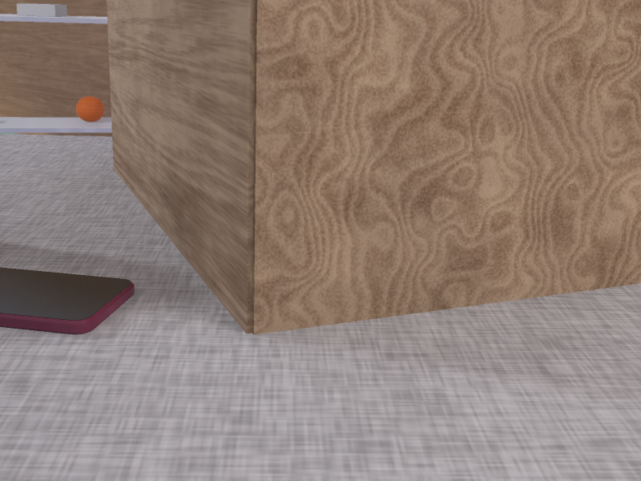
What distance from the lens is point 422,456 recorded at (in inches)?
12.91

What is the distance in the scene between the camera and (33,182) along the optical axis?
772 millimetres

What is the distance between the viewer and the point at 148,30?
61.7cm

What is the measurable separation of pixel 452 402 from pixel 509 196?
0.515ft

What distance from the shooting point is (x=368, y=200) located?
0.445 meters

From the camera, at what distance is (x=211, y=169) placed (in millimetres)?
480

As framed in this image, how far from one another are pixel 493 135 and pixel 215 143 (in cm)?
16.2

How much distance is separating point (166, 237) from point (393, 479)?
347 mm

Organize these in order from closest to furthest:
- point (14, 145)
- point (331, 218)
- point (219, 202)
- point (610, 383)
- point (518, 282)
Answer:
1. point (610, 383)
2. point (331, 218)
3. point (219, 202)
4. point (518, 282)
5. point (14, 145)

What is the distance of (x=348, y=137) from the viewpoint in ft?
1.409

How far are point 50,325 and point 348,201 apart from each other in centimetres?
17.5

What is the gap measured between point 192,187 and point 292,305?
0.129m

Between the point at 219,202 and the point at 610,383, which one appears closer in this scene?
the point at 610,383

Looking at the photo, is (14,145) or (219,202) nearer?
(219,202)

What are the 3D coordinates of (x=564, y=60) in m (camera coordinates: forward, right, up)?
(0.470, 0.143, 0.105)

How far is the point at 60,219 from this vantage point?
65.1cm

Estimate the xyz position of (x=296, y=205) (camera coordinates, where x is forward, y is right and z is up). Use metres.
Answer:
(0.429, -0.013, 0.019)

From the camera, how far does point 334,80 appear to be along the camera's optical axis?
0.417 meters

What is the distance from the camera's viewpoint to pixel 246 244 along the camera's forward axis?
16.83 inches

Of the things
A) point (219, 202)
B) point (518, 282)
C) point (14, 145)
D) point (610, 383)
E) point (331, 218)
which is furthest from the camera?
point (14, 145)

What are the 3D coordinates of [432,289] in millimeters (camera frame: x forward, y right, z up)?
(479, 67, -29)

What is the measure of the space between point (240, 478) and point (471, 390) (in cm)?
13.0
